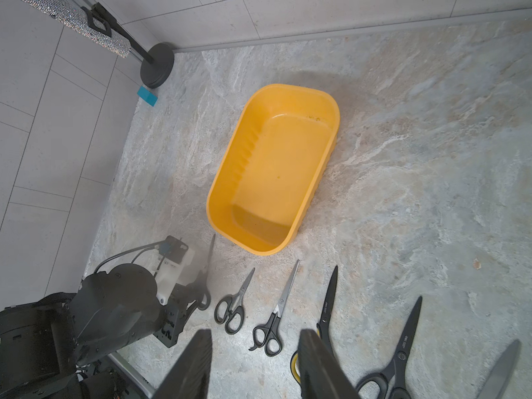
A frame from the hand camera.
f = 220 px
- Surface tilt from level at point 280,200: 0 deg
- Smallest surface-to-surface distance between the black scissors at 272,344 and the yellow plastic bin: 3.1 cm
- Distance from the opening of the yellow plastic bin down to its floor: 6.3 cm
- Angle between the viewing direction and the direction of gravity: 27 deg
